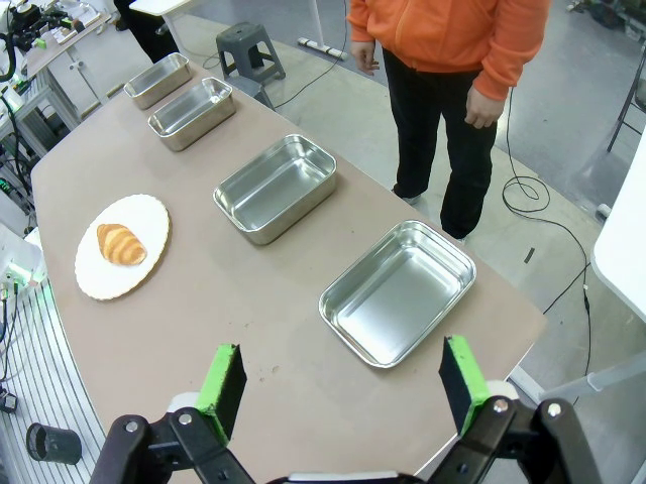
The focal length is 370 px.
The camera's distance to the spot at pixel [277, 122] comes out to 0.699 metres.
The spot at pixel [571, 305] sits 1.197 metres from the camera.
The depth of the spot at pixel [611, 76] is 1.823 metres.
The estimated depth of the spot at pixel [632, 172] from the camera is 0.495 metres.
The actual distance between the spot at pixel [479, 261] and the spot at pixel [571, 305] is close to 1.061 metres.
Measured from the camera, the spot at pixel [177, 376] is 0.472 metres away.
